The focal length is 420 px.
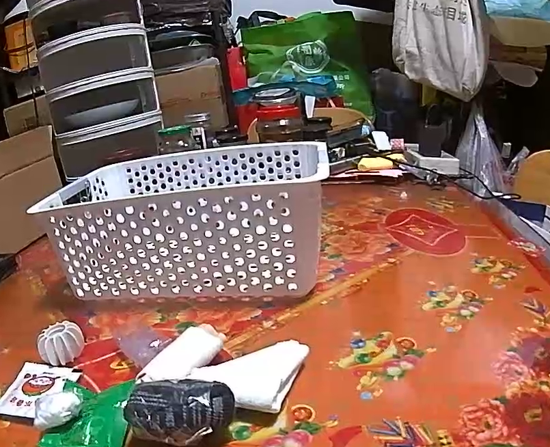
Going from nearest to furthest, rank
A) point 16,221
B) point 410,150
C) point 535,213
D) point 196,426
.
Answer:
point 196,426 → point 16,221 → point 535,213 → point 410,150

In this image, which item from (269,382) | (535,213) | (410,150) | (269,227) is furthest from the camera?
(410,150)

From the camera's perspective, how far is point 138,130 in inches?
32.62

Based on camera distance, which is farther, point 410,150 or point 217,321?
point 410,150

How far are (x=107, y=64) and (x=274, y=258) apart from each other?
0.617 metres

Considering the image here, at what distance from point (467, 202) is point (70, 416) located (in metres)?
0.678

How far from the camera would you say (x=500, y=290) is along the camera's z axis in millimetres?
409

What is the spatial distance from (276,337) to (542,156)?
0.757m

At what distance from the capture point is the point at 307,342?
34.5 centimetres

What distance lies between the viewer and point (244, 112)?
51.81 inches

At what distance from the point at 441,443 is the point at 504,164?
937mm

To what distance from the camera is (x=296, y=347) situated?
30.3 centimetres

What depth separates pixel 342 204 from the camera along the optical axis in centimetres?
68.9

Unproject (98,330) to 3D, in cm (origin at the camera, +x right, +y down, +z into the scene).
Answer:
(-17.8, 10.3, 38.7)

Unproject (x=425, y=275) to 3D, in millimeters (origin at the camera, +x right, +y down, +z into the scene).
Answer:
(168, 50, 444)

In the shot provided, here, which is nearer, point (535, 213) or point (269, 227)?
point (269, 227)

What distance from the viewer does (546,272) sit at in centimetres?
44.5

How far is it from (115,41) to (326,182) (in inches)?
19.80

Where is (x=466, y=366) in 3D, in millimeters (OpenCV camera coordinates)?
(157, 104, 300)

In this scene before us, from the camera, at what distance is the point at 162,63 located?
46.01 inches

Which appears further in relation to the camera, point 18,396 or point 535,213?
point 535,213

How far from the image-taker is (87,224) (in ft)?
1.242

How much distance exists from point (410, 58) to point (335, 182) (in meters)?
0.451
